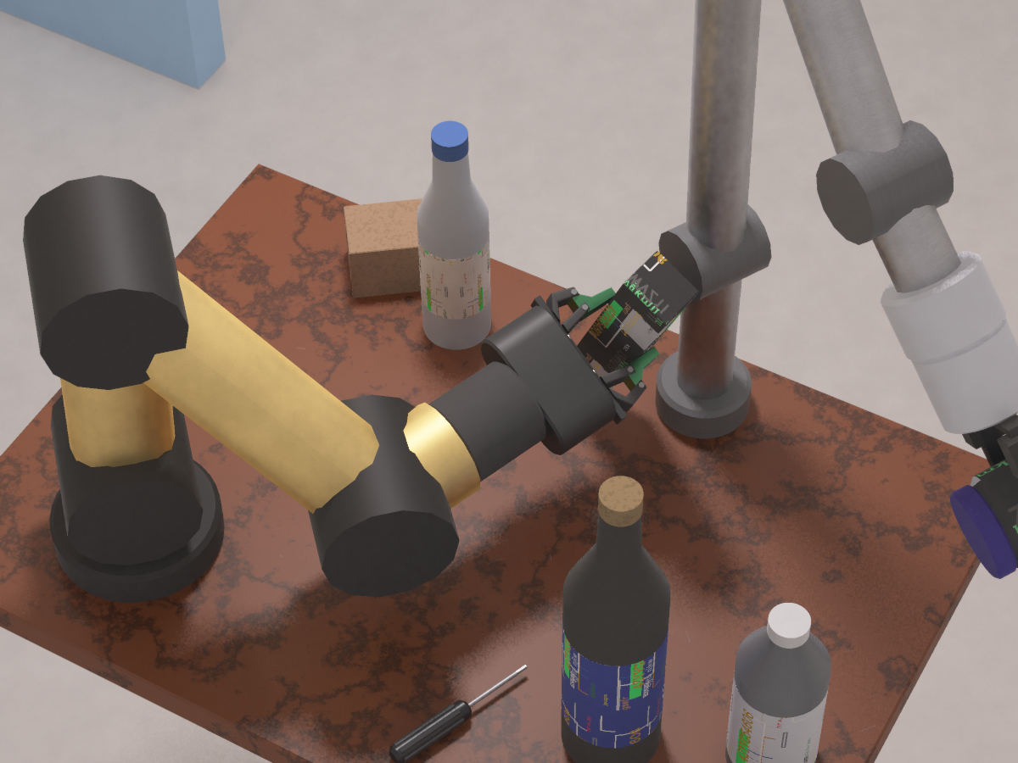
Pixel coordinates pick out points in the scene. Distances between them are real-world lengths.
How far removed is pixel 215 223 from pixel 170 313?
50.9 cm

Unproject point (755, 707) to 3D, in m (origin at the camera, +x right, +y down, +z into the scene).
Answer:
(0.176, 0.233, 1.715)

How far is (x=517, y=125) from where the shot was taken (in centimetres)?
359.2

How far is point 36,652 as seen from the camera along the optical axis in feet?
9.823

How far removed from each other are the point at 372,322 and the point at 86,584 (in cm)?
36.2

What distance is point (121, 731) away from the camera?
2.919m

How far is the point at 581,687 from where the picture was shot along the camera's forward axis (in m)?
1.729

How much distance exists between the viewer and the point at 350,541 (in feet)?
5.798

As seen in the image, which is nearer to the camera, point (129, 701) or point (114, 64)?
point (129, 701)

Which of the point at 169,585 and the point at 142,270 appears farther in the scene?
the point at 169,585

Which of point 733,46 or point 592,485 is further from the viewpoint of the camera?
point 592,485

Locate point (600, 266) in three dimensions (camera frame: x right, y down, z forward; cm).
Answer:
(13.0, -16.3, 340.6)

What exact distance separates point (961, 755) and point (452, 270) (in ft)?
3.919

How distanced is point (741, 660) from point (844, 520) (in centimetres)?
28.0

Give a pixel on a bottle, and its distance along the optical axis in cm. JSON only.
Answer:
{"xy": [454, 246], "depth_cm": 198.0}

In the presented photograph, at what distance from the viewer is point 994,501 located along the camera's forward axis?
62.85 inches

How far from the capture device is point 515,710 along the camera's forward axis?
6.050 feet

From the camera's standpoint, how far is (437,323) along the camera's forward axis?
2.061 meters
